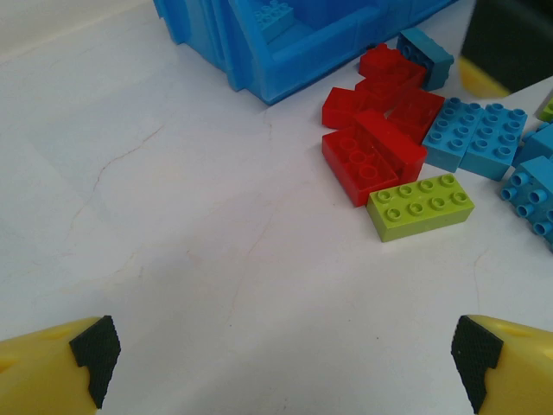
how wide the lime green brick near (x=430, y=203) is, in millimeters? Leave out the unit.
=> 35
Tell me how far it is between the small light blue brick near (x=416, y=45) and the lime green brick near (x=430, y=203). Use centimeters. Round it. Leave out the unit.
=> 18
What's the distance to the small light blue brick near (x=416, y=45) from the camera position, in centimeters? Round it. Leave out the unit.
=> 32
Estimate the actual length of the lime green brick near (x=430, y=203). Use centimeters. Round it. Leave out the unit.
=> 7
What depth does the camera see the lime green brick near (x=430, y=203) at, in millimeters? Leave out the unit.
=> 230
